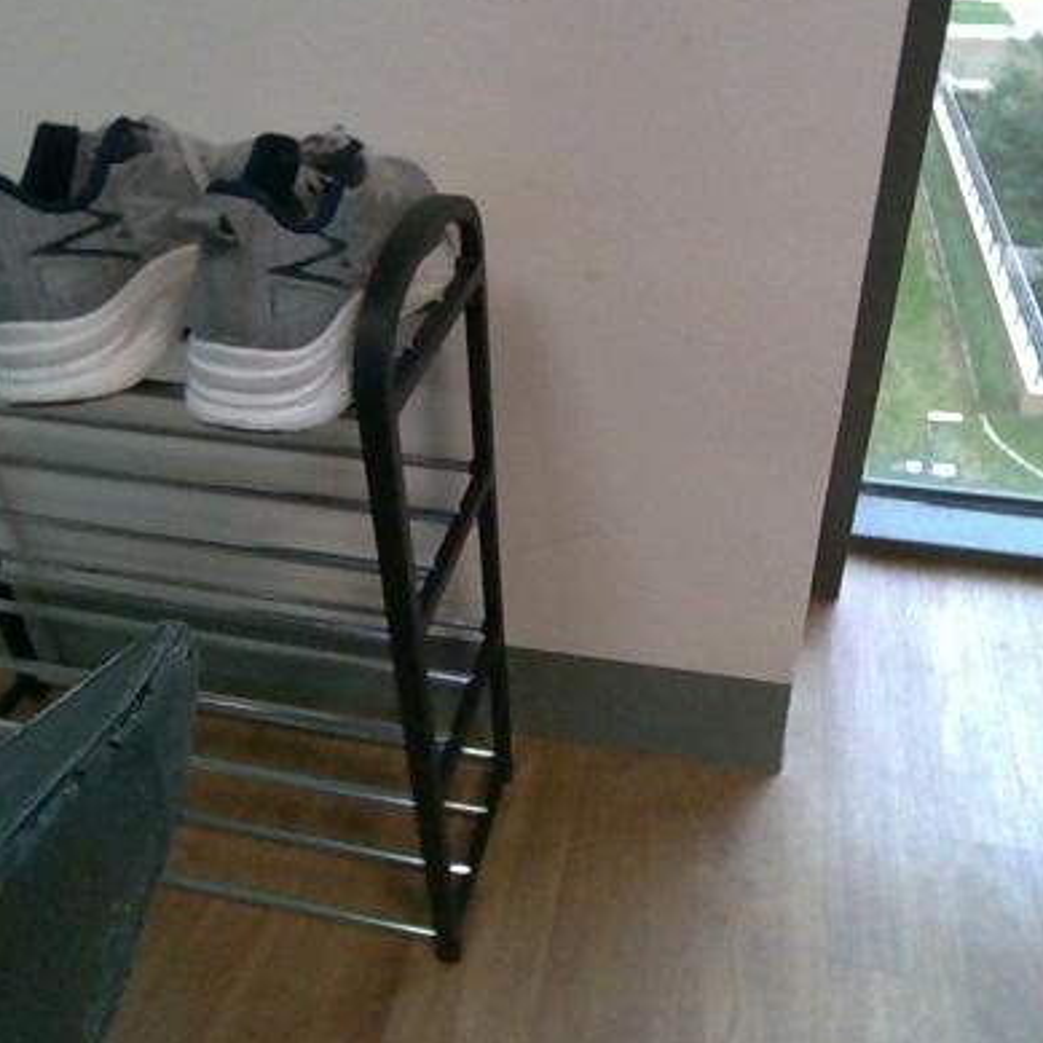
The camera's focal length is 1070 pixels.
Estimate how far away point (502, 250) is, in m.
0.67
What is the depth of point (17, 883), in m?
0.07
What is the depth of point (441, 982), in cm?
81.5
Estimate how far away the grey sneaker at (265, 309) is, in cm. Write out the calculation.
Real span ≈ 16.4 cm
Edges: (220, 424), (337, 130)
Span in pixels = √((337 − 220)² + (424 − 130)²) = 316 px
Depth = focal length × real span ÷ span in pixels = 1070 × 16.4 ÷ 316 = 55.5 cm
